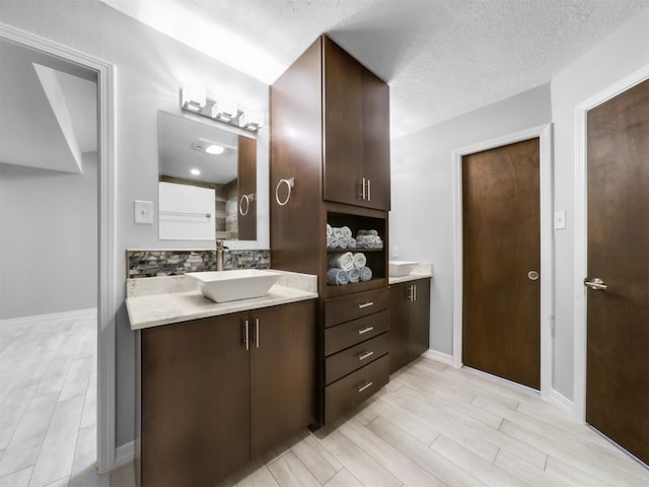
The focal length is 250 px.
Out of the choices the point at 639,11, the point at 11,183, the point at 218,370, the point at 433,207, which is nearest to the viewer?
the point at 218,370

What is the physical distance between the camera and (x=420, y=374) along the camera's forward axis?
223cm

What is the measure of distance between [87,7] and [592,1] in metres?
2.56

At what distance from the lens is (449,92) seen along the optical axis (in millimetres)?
2084

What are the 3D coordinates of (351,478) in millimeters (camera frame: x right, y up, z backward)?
(130, -1136, -1205)

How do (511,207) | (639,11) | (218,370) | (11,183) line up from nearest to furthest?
1. (218,370)
2. (639,11)
3. (511,207)
4. (11,183)

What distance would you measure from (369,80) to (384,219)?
101cm

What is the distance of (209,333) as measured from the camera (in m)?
1.06

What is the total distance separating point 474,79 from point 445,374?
2.46m

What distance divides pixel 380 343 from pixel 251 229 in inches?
49.3

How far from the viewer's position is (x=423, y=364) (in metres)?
2.44

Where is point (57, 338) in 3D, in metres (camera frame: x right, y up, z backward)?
(-3.30, -1.17, -3.07)

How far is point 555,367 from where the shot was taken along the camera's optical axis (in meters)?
1.87

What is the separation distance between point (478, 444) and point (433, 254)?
1563mm

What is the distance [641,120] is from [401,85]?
1410 millimetres

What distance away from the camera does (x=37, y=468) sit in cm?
126

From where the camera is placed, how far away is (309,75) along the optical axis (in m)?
1.55

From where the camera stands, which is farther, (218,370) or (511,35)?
(511,35)

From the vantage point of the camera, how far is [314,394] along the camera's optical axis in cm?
147

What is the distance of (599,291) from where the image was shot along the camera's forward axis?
1526 mm

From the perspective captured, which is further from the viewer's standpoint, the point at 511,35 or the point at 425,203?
the point at 425,203

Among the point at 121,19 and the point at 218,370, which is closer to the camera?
the point at 218,370

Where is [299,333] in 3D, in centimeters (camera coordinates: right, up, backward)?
(-14, -50, -138)
